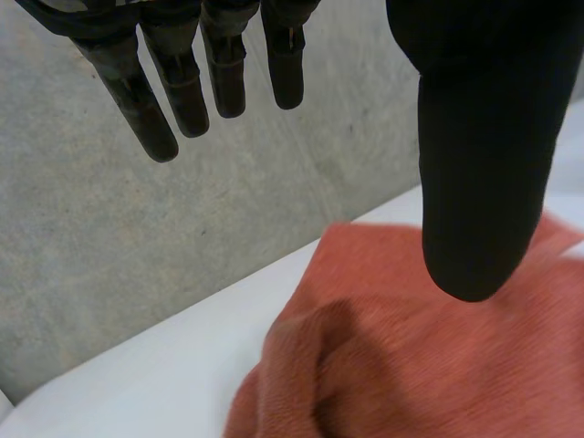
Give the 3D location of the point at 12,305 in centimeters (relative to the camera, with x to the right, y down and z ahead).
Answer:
(-40.9, 12.1, 51.7)

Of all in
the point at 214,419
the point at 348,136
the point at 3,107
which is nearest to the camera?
the point at 214,419

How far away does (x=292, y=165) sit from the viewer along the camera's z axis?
61.0cm

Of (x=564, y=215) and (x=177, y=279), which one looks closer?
(x=564, y=215)

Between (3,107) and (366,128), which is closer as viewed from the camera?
(3,107)

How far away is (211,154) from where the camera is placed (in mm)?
570

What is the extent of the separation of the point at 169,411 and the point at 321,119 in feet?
1.578

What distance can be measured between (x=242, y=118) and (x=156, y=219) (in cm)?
21.0

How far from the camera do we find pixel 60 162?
1.678 feet

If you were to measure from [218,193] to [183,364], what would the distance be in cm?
27.1

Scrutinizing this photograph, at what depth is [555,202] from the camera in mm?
386

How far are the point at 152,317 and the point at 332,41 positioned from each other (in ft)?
1.786

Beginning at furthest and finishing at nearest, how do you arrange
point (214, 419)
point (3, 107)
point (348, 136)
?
point (348, 136)
point (3, 107)
point (214, 419)

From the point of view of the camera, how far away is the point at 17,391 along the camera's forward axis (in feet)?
1.737

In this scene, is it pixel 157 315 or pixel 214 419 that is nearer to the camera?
pixel 214 419

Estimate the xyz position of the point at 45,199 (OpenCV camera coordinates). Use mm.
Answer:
(-357, -33, 512)

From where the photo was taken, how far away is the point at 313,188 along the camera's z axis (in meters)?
0.626

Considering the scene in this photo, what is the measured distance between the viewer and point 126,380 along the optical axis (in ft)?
1.422

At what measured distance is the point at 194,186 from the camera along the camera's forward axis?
56.9 cm

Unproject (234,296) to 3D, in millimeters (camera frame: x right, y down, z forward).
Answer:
(-90, 113, 547)

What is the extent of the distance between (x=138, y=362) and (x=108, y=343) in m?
0.128

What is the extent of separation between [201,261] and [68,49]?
0.358 meters

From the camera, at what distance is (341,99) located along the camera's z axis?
0.621 metres
